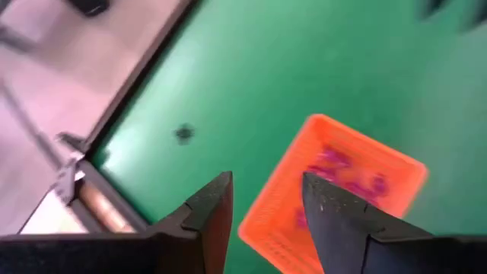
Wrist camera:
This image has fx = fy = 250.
[request] If you read the photo like a line of Hebrew text, does the orange tray @ (332, 151) come after or before the middle?
A. before B. after
[reply] A.
[request] If this image were projected onto a see-through screen, is the orange tray @ (332, 151) on the right or left for viewers on the projector's side?
A. right B. left
[reply] A.
